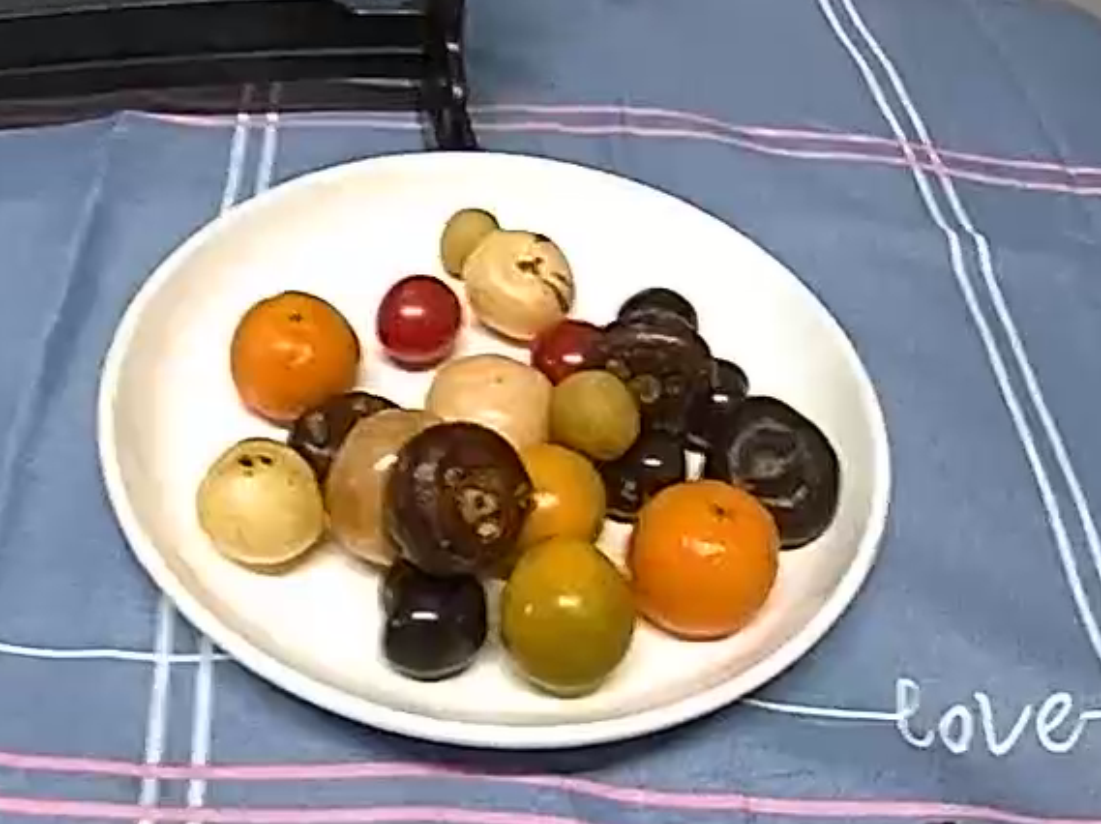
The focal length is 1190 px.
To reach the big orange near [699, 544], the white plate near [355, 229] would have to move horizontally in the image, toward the right.
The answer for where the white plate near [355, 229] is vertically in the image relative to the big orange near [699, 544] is up.
